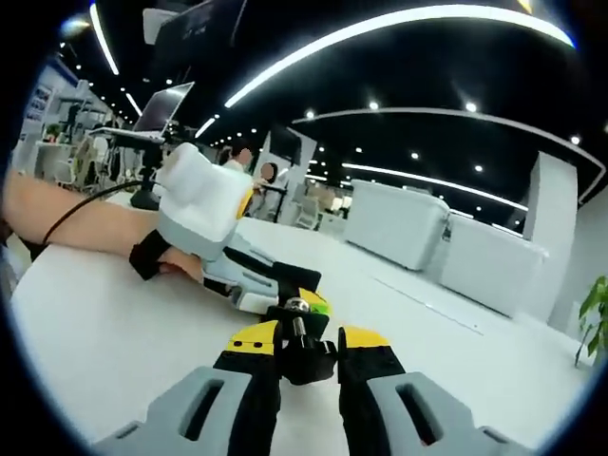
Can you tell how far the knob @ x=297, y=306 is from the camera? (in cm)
15.6 centimetres.
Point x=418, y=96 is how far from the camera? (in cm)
221.0 centimetres.
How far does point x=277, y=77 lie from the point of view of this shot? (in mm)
2859 millimetres.
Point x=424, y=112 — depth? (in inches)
93.8 inches.
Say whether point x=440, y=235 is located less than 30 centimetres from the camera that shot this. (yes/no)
No.
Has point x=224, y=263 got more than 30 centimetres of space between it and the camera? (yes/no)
No.
